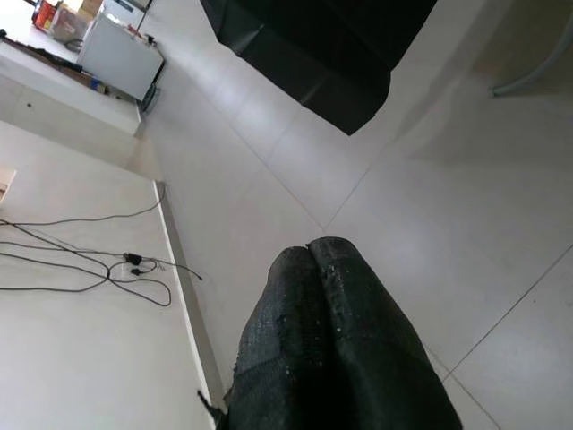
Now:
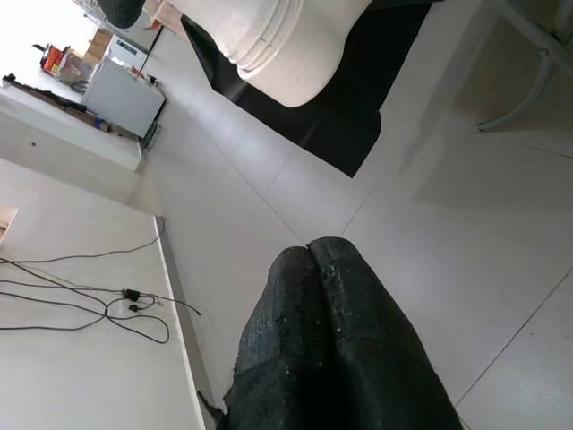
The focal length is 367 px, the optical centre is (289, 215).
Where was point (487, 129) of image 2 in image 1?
[501, 93]
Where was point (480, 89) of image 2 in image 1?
[495, 50]
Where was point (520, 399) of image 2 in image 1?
[517, 363]
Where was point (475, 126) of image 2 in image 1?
[490, 90]
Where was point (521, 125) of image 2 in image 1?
[537, 89]
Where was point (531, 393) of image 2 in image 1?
[528, 358]
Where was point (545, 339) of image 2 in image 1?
[547, 306]
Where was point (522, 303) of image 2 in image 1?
[526, 271]
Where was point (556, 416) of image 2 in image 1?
[551, 379]
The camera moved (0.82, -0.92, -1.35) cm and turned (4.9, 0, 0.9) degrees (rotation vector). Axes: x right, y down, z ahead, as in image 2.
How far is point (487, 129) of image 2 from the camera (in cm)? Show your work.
Match in image 1: (501, 93)
Lens distortion: small
Without the rotation = (501, 93) rotated by (-4.9, 0, -0.9) degrees = (494, 124)
Shift in x = 494 - 487 = 7 px, too small to triangulate
Estimated depth ≈ 85.7 cm
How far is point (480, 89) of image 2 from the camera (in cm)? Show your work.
Match in image 1: (495, 50)
Lens distortion: small
Without the rotation = (495, 50) rotated by (-4.9, 0, -0.9) degrees = (486, 83)
Shift in x = 486 - 480 = 6 px, too small to triangulate
Estimated depth ≈ 90.6 cm
